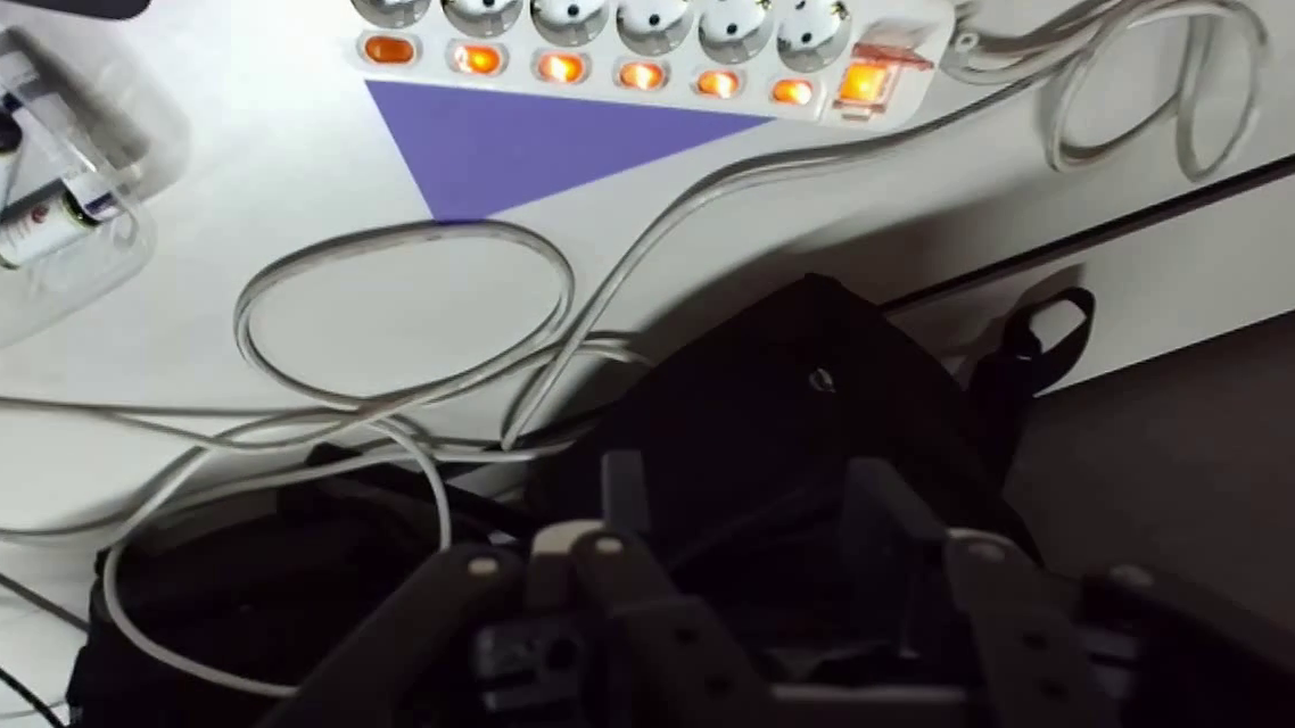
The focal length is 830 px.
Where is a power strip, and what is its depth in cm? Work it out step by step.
Position in the image: (819, 60)
Edges: (361, 65), (935, 65)
Apparent size = 935 − 361 = 574 px
Actual size ≈ 29.6 cm
Distance from the camera = focal length × actual size / apparent size = 830 × 29.6 / 574 = 42.8 cm
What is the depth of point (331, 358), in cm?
58.1
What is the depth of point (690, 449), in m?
0.544
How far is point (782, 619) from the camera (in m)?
0.469
